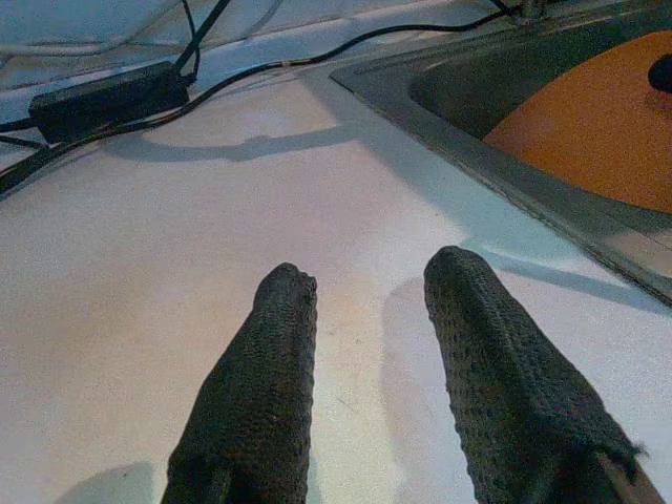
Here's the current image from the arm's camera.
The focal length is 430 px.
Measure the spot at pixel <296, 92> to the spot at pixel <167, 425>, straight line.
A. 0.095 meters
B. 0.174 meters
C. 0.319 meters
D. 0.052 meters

C

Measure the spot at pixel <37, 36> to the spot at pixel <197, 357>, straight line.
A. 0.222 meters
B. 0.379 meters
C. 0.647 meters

B

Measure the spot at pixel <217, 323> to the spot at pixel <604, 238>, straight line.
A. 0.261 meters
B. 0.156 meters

B

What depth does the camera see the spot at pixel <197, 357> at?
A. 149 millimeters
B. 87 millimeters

A

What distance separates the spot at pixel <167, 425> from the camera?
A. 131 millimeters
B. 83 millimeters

A

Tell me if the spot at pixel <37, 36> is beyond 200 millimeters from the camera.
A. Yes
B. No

A

